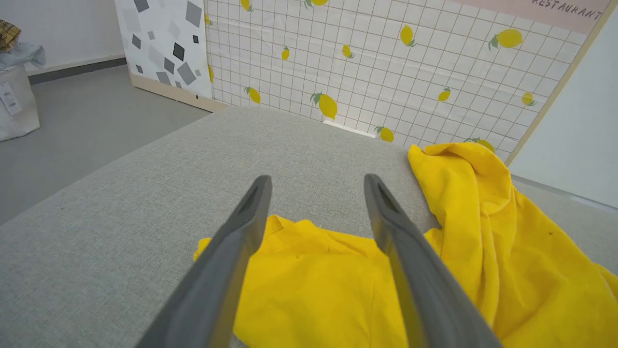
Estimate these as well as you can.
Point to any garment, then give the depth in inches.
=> (314, 284), 6.2 inches
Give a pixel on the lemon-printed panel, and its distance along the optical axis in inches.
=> (386, 63), 31.2 inches
